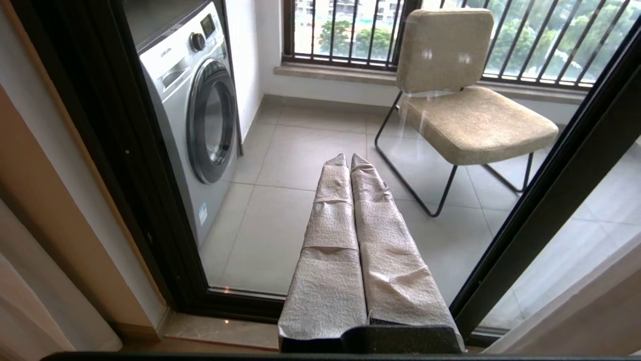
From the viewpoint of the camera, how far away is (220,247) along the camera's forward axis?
142.9 centimetres

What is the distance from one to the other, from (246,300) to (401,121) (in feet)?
4.50

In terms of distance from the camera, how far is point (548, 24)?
1.91m

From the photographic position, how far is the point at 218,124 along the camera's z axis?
1364mm

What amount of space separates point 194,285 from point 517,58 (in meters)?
2.26

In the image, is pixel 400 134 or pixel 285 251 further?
pixel 400 134

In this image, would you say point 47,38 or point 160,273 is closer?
point 47,38

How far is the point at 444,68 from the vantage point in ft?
5.61

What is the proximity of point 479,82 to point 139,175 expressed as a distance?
210.1 cm

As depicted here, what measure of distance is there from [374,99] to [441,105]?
25.90 inches

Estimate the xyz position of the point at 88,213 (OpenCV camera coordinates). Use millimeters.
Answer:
(-517, 50, 713)

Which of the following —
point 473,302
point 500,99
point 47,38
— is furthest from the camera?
point 500,99

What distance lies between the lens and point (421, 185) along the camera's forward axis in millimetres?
1792

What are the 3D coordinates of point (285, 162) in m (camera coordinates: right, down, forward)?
(-0.214, -0.159, 1.856)

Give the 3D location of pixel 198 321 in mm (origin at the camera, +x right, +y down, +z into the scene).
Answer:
(-442, 462, 1158)

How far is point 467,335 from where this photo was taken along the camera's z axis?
110.6 centimetres

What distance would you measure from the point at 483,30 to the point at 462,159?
2.512 ft

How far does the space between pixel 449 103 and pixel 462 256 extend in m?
0.79

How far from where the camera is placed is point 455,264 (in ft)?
4.77

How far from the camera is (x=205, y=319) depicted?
45.89 inches

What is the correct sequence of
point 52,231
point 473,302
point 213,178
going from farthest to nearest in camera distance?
point 213,178 > point 473,302 > point 52,231

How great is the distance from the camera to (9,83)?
1.690 ft

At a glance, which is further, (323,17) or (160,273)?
(323,17)
